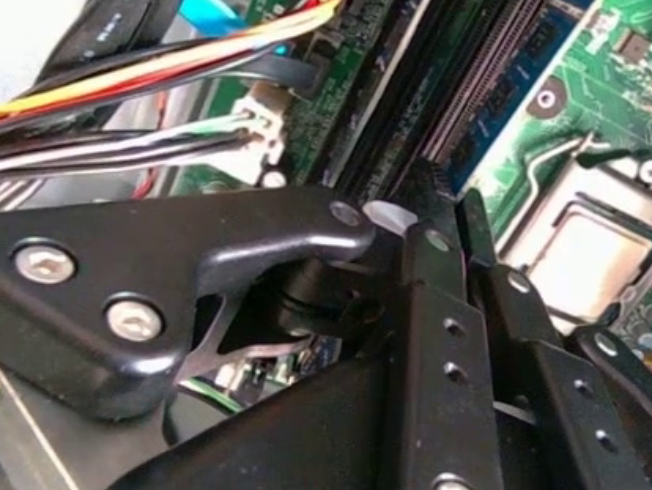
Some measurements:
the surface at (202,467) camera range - 6.7 cm
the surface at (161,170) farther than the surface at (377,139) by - 2.5 cm
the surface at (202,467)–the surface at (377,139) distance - 11.4 cm
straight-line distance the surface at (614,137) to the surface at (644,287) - 5.0 cm
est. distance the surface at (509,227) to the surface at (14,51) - 14.9 cm
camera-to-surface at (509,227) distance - 18.0 cm
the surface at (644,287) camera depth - 18.5 cm
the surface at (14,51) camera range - 18.4 cm
